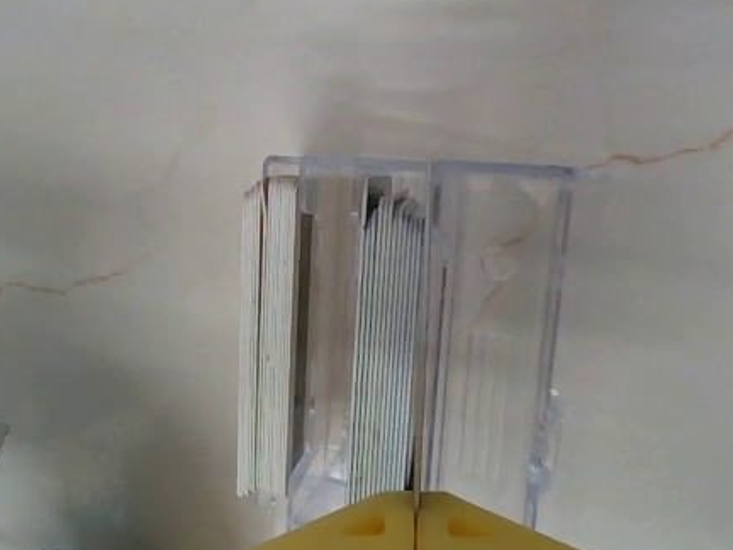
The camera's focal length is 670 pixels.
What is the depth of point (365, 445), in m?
0.122
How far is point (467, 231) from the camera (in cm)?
20.7
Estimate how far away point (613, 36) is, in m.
0.185
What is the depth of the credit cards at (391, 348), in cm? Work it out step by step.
True span ≈ 1.1 cm
Endpoints: (355, 346), (414, 350)
Apparent span = √((414 − 355)² + (350 − 346)²) = 59 px
Distance from the camera = focal length × true span ÷ apparent span = 670 × 1.1 ÷ 59 = 12.5 cm
